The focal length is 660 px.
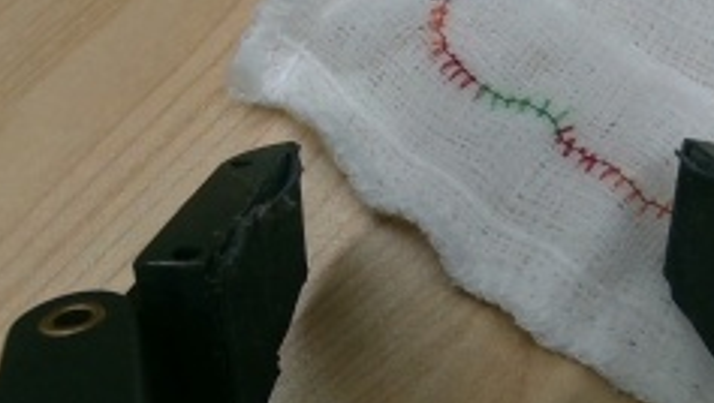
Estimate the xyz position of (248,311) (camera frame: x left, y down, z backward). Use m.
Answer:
(0.012, 0.013, -0.078)

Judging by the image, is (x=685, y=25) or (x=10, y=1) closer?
(x=685, y=25)

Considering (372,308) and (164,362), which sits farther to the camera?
(372,308)

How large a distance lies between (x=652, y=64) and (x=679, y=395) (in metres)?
0.061

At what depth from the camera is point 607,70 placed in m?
0.119

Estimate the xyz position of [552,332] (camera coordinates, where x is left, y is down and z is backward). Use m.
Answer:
(-0.032, 0.021, -0.103)

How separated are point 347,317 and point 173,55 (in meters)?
0.066

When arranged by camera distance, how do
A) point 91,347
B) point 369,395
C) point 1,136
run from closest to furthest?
point 91,347 → point 369,395 → point 1,136

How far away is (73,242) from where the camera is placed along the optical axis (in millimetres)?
125

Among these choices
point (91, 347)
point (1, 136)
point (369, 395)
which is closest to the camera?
point (91, 347)

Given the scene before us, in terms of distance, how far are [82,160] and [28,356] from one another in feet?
0.232

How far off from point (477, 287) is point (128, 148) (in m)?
0.071

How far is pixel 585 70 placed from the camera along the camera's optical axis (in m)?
0.120

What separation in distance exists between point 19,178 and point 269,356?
0.075 meters

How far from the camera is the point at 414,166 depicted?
119 millimetres

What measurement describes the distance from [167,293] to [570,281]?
65 millimetres

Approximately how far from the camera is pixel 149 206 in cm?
12.5

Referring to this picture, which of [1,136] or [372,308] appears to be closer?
[372,308]

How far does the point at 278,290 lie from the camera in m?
0.087

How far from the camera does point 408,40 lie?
5.10 inches

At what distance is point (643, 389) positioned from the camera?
0.097m

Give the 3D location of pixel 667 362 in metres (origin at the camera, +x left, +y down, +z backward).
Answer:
(-0.049, 0.026, -0.098)

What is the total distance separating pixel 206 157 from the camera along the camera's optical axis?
127mm
